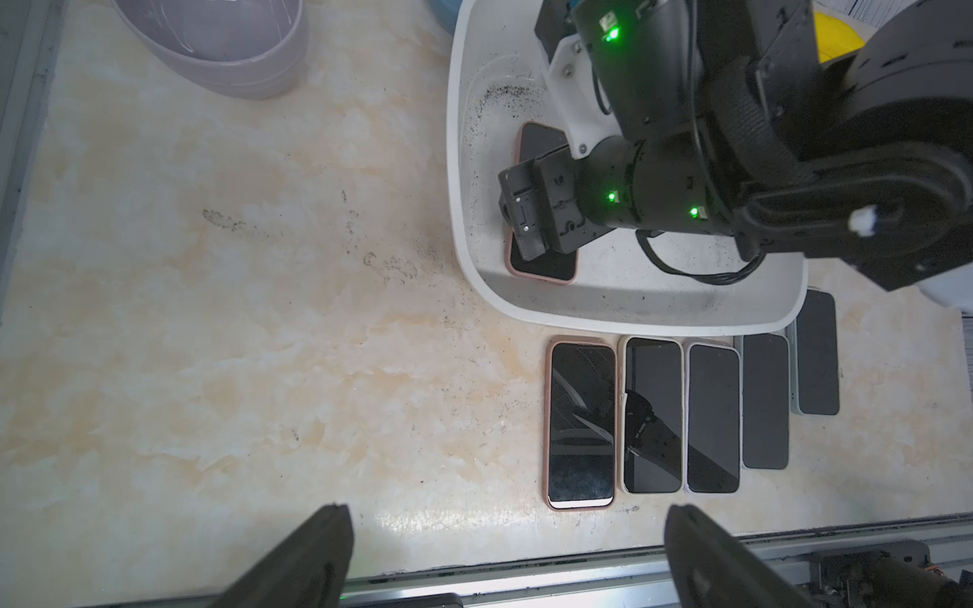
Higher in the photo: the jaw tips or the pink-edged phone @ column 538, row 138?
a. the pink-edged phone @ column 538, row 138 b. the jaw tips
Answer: a. the pink-edged phone @ column 538, row 138
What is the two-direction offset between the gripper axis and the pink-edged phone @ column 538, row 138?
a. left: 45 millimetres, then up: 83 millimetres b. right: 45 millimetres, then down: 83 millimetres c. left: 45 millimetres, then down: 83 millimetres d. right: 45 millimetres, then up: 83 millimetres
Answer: d. right: 45 millimetres, then up: 83 millimetres
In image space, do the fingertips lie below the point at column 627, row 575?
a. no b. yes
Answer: a. no
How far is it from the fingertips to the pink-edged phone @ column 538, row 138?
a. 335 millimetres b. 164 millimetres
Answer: a. 335 millimetres
